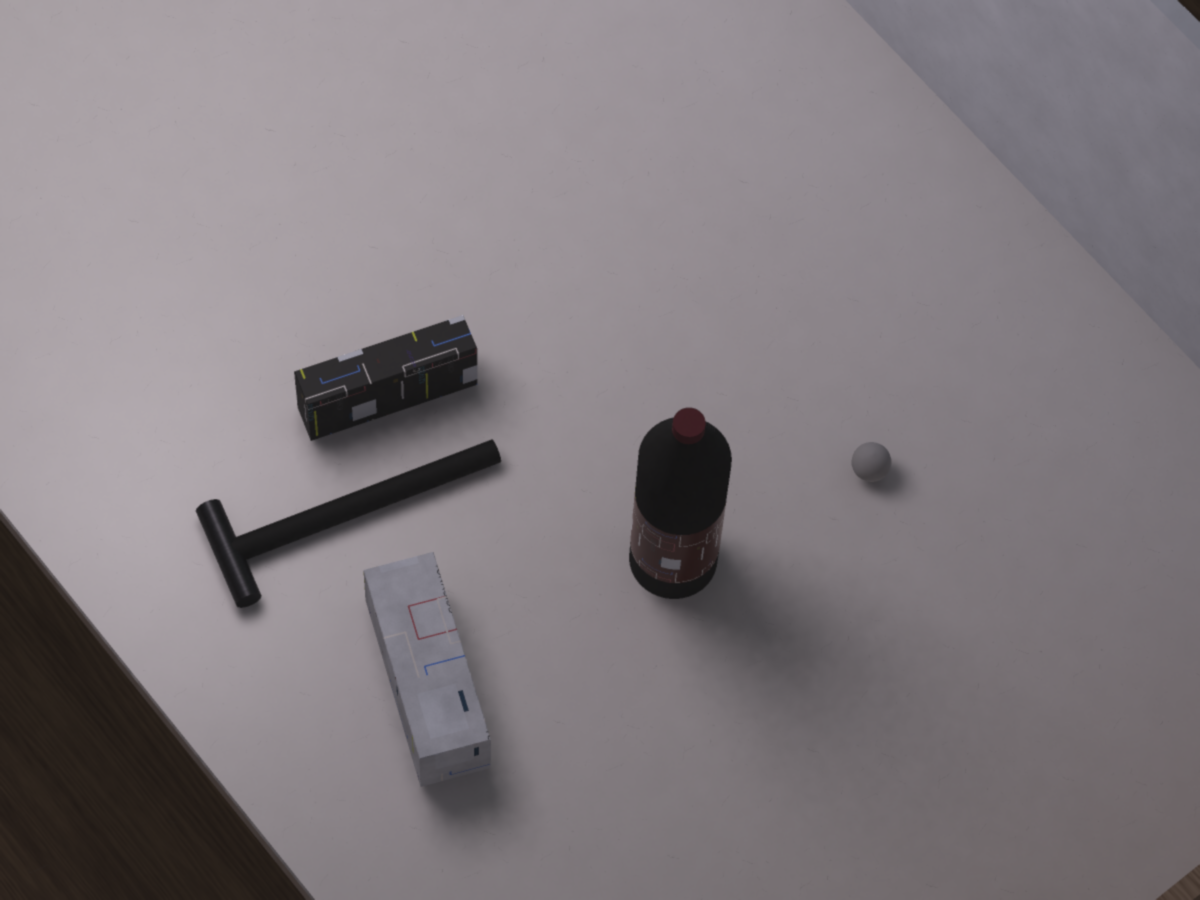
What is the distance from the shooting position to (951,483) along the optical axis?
3.78 meters

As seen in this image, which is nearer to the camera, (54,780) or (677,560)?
(677,560)

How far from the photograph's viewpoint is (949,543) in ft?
12.30

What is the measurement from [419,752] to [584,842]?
0.19 metres

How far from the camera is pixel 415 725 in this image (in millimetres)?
3567

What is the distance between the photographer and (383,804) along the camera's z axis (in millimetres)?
3614

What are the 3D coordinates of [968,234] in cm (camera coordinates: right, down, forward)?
(38.1, -22.3, 389.9)

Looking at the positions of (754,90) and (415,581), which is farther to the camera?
(754,90)

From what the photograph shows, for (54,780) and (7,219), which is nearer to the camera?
(7,219)

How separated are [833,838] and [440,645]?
420 mm

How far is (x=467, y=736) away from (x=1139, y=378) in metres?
0.80

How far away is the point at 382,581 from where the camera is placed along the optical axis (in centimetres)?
362.9

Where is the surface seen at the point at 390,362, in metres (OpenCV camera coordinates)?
(-0.207, -0.086, 3.722)

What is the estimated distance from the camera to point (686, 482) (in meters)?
3.49

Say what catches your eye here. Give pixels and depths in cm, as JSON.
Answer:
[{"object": "hammer", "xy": [326, 515], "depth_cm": 371.4}, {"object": "bottle", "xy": [679, 505], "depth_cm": 351.3}]

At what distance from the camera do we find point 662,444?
11.433 feet

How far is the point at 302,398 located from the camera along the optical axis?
372.2cm

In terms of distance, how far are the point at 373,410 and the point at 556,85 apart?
0.43m
